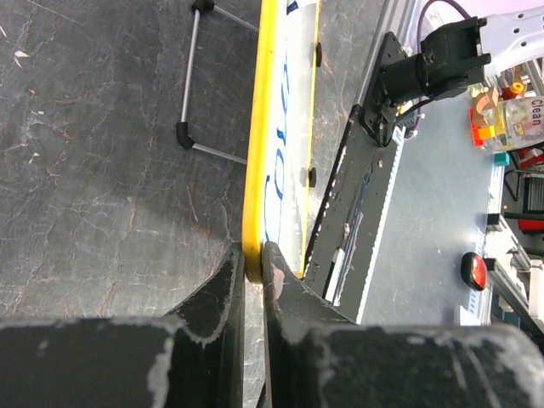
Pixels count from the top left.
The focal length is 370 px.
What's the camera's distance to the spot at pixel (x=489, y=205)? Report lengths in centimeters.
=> Looks like 87.1 centimeters.
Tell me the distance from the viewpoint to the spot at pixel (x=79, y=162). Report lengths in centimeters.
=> 27.5 centimeters.
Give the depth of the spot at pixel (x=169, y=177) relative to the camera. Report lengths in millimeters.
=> It's about 325 millimeters away.
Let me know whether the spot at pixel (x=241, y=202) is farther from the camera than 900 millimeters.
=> no
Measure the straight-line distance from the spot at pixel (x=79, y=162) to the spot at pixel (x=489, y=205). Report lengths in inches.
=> About 34.9 inches.
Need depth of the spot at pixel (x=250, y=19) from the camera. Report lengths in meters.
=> It's roughly 0.409 meters from the lens.
